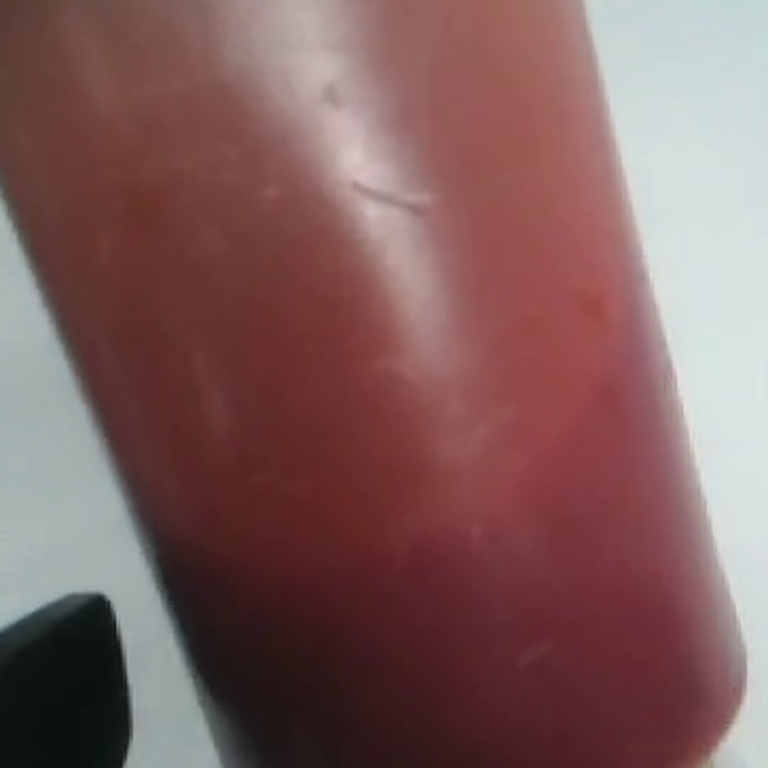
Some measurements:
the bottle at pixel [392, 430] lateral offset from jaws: Left by 1.2 cm
